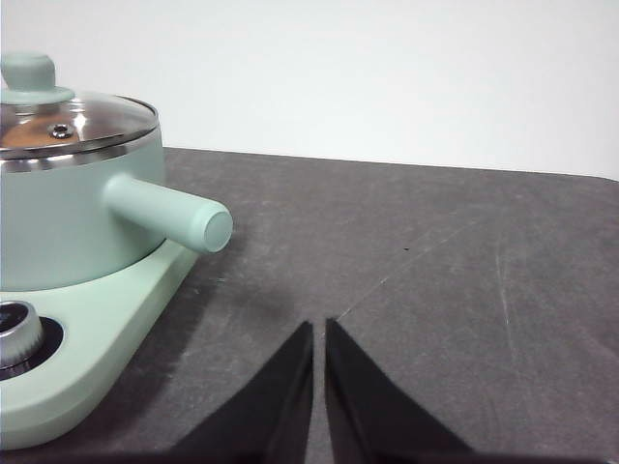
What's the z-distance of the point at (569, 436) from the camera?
The point at (569, 436) is at a depth of 26.8 centimetres.
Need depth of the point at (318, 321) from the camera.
Along the camera's viewing axis, the point at (318, 321) is 35.4 centimetres out.
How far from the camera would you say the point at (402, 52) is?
The point at (402, 52) has a depth from the camera of 64.9 centimetres.
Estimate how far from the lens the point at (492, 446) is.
The z-distance from the camera to the point at (492, 446) is 25.9 centimetres.
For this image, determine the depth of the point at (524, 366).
The camera sees the point at (524, 366) at a depth of 31.9 centimetres.
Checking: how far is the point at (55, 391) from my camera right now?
The point at (55, 391) lies at roughly 21.2 centimetres from the camera.
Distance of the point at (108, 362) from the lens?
The depth of the point at (108, 362) is 24.1 centimetres.
